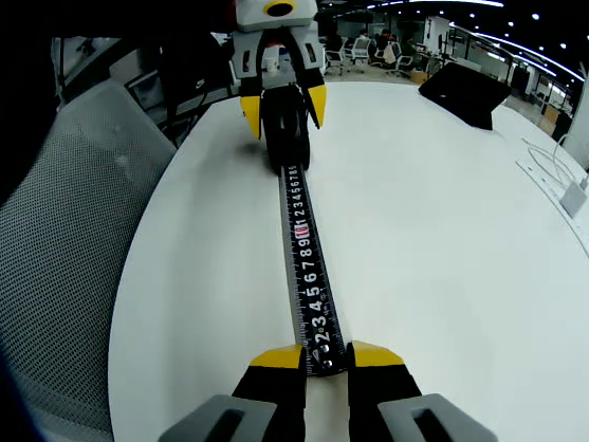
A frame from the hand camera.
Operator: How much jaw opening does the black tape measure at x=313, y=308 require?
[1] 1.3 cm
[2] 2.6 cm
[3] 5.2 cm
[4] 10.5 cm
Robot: [2]
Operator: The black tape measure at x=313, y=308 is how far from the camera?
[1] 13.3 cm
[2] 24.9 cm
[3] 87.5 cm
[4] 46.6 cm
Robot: [1]
